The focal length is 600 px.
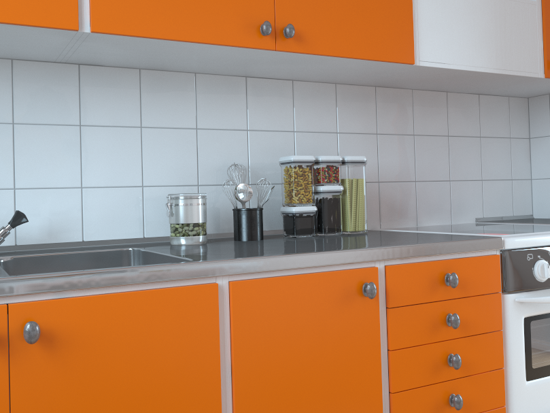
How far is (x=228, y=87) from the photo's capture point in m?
2.03

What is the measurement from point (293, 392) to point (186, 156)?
0.89 m

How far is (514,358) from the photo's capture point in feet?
5.63

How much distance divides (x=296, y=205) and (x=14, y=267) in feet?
2.76

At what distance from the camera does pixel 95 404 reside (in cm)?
115

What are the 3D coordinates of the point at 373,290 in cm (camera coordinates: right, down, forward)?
(23, 20, 144)

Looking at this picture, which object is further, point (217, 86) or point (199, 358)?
point (217, 86)

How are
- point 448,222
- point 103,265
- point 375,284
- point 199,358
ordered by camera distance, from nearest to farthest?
point 199,358, point 375,284, point 103,265, point 448,222

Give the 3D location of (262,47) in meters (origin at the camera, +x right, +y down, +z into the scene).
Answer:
(-0.03, -0.45, 1.68)

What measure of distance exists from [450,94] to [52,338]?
1.95 meters

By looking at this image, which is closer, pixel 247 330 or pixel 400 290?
pixel 247 330

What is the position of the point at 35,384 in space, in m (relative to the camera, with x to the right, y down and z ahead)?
(-0.44, 0.32, 1.10)

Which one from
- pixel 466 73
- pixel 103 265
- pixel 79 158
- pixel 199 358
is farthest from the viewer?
pixel 466 73

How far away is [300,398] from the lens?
1.38m

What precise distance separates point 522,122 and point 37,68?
207 cm

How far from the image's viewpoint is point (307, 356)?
1386mm

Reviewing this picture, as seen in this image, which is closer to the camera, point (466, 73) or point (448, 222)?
point (466, 73)

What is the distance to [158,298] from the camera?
1.22m

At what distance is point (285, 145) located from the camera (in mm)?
2135

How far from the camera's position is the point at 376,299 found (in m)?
1.48

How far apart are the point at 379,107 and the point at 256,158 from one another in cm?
58

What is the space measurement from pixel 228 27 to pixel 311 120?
25.2 inches

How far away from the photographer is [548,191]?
268 centimetres
